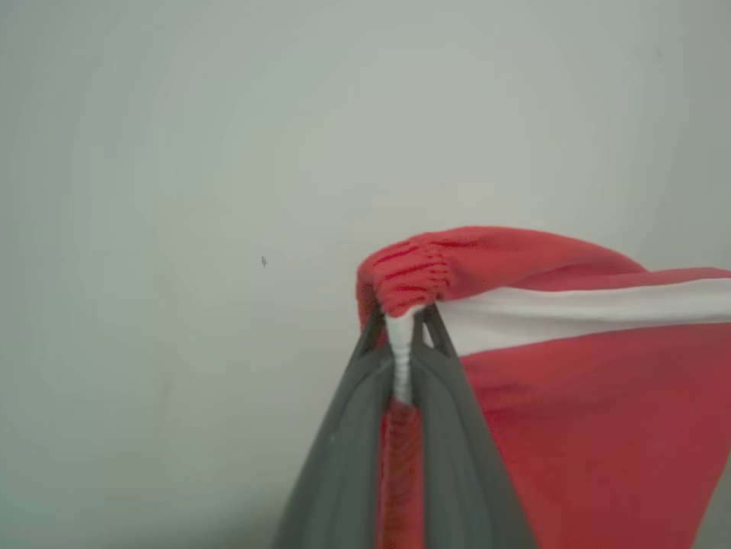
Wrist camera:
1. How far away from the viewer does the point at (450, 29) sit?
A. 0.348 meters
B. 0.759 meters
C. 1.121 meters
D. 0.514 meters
A
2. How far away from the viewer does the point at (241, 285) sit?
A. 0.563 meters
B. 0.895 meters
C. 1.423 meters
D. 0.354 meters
D
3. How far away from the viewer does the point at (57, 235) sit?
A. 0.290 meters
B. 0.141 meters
A
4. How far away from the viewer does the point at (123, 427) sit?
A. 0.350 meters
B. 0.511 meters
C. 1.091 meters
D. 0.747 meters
A
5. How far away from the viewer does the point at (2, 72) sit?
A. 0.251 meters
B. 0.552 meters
A
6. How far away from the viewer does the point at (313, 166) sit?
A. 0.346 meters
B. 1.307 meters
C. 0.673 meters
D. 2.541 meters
A
